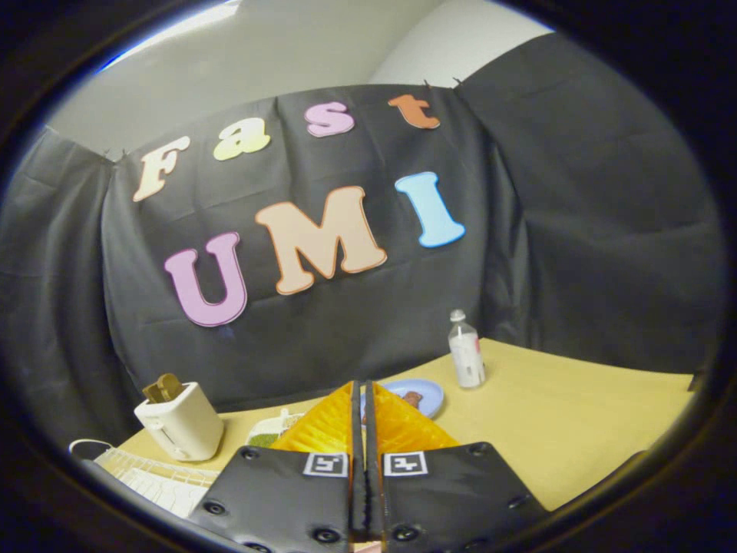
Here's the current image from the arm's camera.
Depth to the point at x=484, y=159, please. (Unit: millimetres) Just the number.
900
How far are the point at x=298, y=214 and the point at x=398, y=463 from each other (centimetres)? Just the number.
83.8
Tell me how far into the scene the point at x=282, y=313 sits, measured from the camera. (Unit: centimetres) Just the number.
75.9
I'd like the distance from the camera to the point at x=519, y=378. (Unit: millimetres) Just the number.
440
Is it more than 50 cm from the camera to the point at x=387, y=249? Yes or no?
yes
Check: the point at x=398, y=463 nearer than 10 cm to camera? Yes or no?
yes
